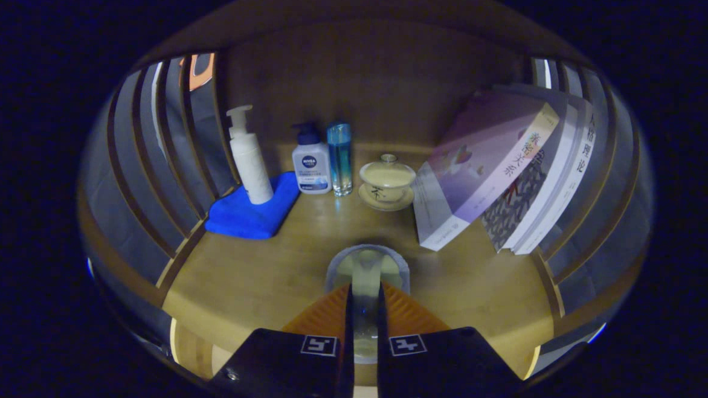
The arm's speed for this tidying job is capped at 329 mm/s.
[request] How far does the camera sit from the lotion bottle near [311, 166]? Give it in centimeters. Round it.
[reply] 29 centimeters
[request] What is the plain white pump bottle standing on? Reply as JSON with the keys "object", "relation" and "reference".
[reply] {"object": "white pump bottle", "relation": "on", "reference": "blue cloth"}
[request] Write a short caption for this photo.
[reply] A wide-angle view of a wooden surface with bottles, a lidded cup and books arranged along the back.
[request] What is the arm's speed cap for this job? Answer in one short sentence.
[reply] The arm's speed is capped at 329 mm/s.
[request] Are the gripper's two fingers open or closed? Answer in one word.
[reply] Open
